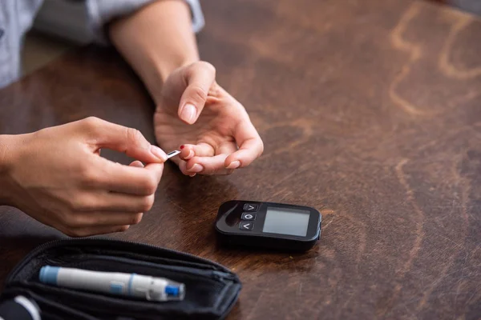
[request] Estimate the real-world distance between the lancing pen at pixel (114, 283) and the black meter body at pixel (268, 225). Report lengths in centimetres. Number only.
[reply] 13.4
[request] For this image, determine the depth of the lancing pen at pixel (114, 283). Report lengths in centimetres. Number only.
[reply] 65.0
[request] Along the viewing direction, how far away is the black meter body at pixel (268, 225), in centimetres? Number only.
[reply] 71.6
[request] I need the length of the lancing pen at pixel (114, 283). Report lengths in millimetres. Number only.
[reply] 103
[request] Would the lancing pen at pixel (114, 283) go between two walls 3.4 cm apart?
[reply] yes
